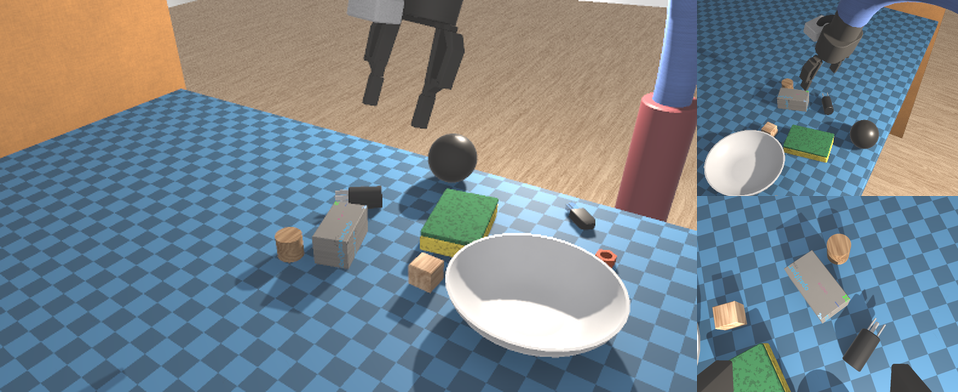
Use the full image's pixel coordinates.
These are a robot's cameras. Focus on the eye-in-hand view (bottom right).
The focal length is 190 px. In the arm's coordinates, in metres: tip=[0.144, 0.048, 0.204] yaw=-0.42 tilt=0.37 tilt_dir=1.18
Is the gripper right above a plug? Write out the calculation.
Plug: pixel (863, 346)
Where the gripper would land: (822, 357)
Gap right in the image ≈ 0.045 m
Gap up in the image ≈ 0.014 m
Image right, in the arm's axes = (cos(yaw), sin(yaw)) = (cos(-0.42), sin(-0.42)) = (0.913, -0.408)
Image up, in the arm's axes = (-sin(yaw), cos(yaw)) = (0.408, 0.913)
Move = gap right × image right + gap up × image up = 0.045 × (0.913, -0.408) + 0.014 × (0.408, 0.913) = (0.047, -0.006) m
New position = tip + move = (0.144, 0.048) + (0.047, -0.006) = (0.191, 0.042) m
Length of the move = √(0.047² + (-0.006)²) = 0.047 m
Lined up (within 0.02 m)? 0.047 ≥ 0.02, so no
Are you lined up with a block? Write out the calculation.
Block: pixel (729, 315)
Where the gripper would land: (822, 357)
Gap right in the image ≈ -0.108 m
Gap up in the image ≈ 0.045 m
Image right, in the arm's axes = (cos(yaw), sin(yaw)) = (cos(-0.42), sin(-0.42)) = (0.913, -0.408)
Image up, in the arm's axes = (-sin(yaw), cos(yaw)) = (0.408, 0.913)
Move = gap right × image right + gap up × image up = -0.108 × (0.913, -0.408) + 0.045 × (0.408, 0.913) = (-0.080, 0.085) m
New position = tip + move = (0.144, 0.048) + (-0.080, 0.085) = (0.064, 0.133) m
Length of the move = √((-0.080)² + 0.085²) = 0.117 m
Lined up (within 0.02 m)? 0.117 ≥ 0.02, so no
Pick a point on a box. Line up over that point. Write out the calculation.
Box: pixel (817, 286)
Where the gripper would land: (822, 357)
Gap right in the image ≈ -0.006 m
Gap up in the image ≈ 0.078 m
Image right, in the arm's axes = (cos(yaw), sin(yaw)) = (cos(-0.42), sin(-0.42)) = (0.913, -0.408)
Image up, in the arm's axes = (-sin(yaw), cos(yaw)) = (0.408, 0.913)
Move = gap right × image right + gap up × image up = -0.006 × (0.913, -0.408) + 0.078 × (0.408, 0.913) = (0.026, 0.074) m
New position = tip + move = (0.144, 0.048) + (0.026, 0.074) = (0.170, 0.122) m
Length of the move = √(0.026² + 0.074²) = 0.078 m
Lined up already (within 0.02 m)? 0.078 ≥ 0.02, so no
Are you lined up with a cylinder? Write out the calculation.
Cylinder: pixel (838, 248)
Where the gripper would land: (822, 357)
Gap right in the image ≈ 0.018 m
Gap up in the image ≈ 0.131 m
Image right, in the arm's axes = (cos(yaw), sin(yaw)) = (cos(-0.42), sin(-0.42)) = (0.913, -0.408)
Image up, in the arm's axes = (-sin(yaw), cos(yaw)) = (0.408, 0.913)
Move = gap right × image right + gap up × image up = 0.018 × (0.913, -0.408) + 0.131 × (0.408, 0.913) = (0.070, 0.112) m
New position = tip + move = (0.144, 0.048) + (0.070, 0.112) = (0.214, 0.160) m
Length of the move = √(0.070² + 0.112²) = 0.132 m
Lined up (within 0.02 m)? 0.132 ≥ 0.02, so no
